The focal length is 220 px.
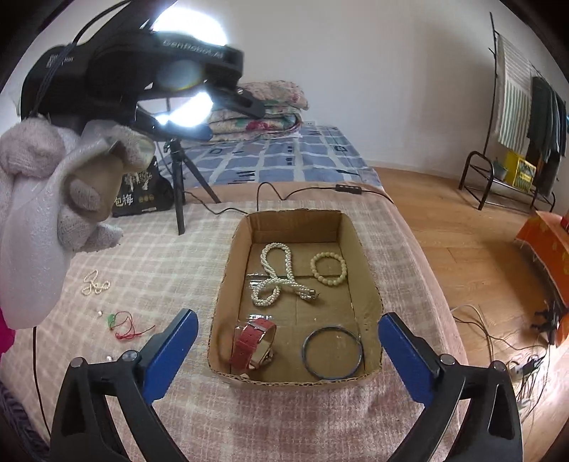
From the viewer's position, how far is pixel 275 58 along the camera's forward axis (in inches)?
42.34

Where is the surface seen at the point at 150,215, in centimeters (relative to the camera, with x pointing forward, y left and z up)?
(48.9, 35.0, 8.0)

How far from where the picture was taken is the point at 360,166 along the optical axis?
735 millimetres

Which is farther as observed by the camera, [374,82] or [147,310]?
[374,82]

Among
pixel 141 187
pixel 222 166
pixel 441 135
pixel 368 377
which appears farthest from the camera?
pixel 441 135

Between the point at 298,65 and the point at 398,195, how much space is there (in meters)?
1.101

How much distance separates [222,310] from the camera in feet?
0.758

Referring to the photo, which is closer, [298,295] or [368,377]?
[368,377]

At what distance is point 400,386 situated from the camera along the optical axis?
0.192 m

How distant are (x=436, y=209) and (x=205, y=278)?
134.0 cm

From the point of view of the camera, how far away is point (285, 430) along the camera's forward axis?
16.6 centimetres

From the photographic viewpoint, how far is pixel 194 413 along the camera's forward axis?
177mm

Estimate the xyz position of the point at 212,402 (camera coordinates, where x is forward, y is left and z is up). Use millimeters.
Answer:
(190, 81, -174)

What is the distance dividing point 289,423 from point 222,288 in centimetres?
17.0

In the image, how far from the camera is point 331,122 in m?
1.378

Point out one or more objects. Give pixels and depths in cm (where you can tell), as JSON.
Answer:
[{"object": "red watch", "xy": [253, 343], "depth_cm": 18.9}, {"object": "pearl necklace", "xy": [276, 281]}, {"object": "small pearl strand", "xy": [95, 283]}, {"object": "cream bead bracelet", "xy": [328, 268]}, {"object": "cardboard box", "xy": [350, 227], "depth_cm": 32.1}, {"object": "dark bangle", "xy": [333, 353]}]

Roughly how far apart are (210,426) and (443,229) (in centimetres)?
124.3

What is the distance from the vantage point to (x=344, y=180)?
62.0cm
